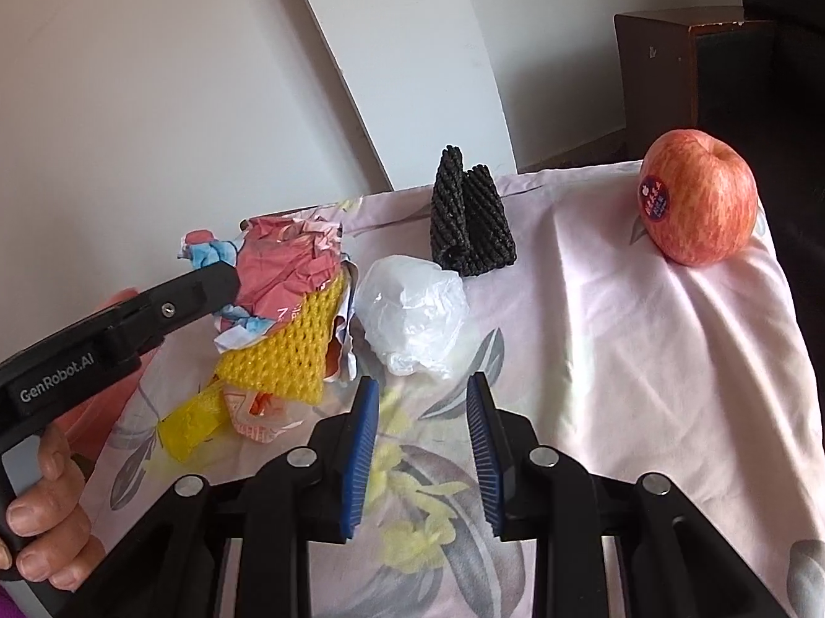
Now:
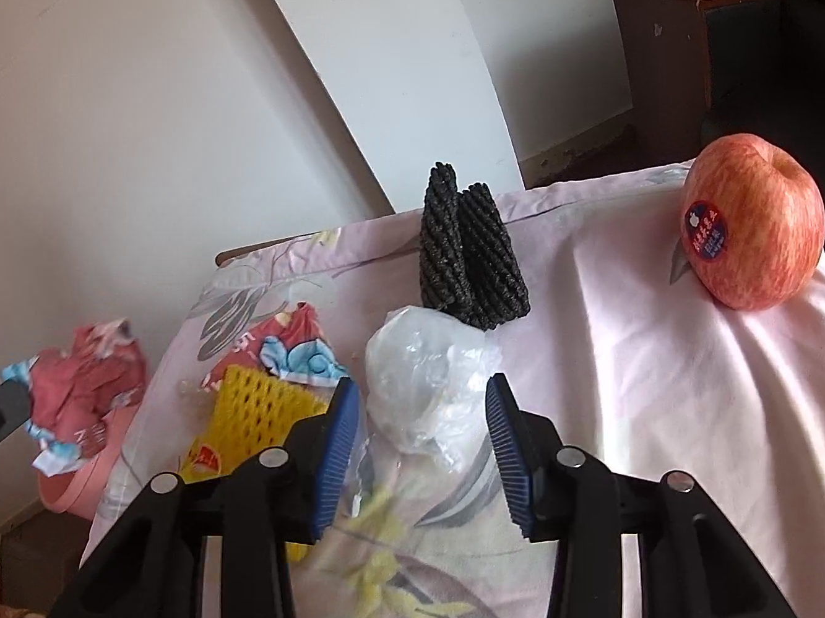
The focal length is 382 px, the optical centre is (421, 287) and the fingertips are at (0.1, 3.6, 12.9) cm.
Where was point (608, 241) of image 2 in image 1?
[581, 211]
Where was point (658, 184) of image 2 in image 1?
[625, 171]
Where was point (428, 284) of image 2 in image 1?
[437, 231]
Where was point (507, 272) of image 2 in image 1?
[499, 229]
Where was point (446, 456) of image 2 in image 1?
[441, 368]
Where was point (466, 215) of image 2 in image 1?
[469, 188]
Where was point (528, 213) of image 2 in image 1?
[519, 190]
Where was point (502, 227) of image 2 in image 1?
[497, 198]
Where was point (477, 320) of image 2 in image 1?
[474, 264]
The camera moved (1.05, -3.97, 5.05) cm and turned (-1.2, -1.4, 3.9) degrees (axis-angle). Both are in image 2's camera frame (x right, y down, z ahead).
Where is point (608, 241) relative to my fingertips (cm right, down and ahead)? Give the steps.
Match in image 1: (581, 211)
Lens distortion: too large to triangulate
Depth ≈ 18.6 cm
Right of the camera ≈ 10.0 cm
Down from the camera ≈ -2.5 cm
From the fingertips = (right, down, depth) − fingertips = (10.0, -2.5, 18.6) − (0.1, 3.6, 12.9) = (9.9, -6.1, 5.7) cm
Would the fingertips close on that exact spot? no
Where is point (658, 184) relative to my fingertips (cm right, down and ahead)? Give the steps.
Match in image 1: (625, 171)
Lens distortion: too large to triangulate
Depth ≈ 18.9 cm
Right of the camera ≈ 14.1 cm
Down from the camera ≈ -6.2 cm
From the fingertips = (right, down, depth) − fingertips = (14.1, -6.2, 18.9) − (0.1, 3.6, 12.9) = (14.0, -9.8, 6.0) cm
Would the fingertips close on that exact spot? no
